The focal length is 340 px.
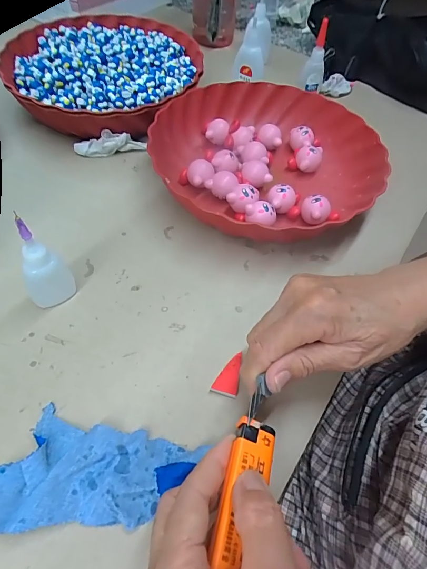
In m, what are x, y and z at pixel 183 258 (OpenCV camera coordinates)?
(-0.028, -0.025, 0.324)

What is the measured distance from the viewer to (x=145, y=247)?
33.1cm

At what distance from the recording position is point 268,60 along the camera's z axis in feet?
1.905

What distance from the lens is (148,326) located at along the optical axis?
0.283m

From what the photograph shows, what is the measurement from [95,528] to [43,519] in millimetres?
30

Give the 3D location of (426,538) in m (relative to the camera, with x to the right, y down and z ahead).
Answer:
(0.097, 0.116, 0.159)

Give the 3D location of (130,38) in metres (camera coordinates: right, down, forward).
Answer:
(-0.114, -0.337, 0.464)

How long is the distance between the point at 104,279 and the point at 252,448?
19.1 cm

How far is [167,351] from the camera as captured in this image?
0.272 m

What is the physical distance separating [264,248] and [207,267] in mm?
62

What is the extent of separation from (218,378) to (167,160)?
0.247 m

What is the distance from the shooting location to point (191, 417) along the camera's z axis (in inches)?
9.69

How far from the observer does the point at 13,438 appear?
23.0 cm

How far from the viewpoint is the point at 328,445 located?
312 millimetres

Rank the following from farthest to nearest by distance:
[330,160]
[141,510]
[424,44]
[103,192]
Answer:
[424,44]
[330,160]
[103,192]
[141,510]

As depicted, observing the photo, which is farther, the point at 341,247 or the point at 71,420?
the point at 341,247

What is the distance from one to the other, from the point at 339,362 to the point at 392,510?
0.081 m

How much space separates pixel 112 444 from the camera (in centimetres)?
22.2

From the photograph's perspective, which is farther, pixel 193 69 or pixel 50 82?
pixel 193 69

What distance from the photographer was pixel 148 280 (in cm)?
30.7

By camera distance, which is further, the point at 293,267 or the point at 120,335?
the point at 293,267

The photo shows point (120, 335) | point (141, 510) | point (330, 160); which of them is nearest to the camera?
point (141, 510)

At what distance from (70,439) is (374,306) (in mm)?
213
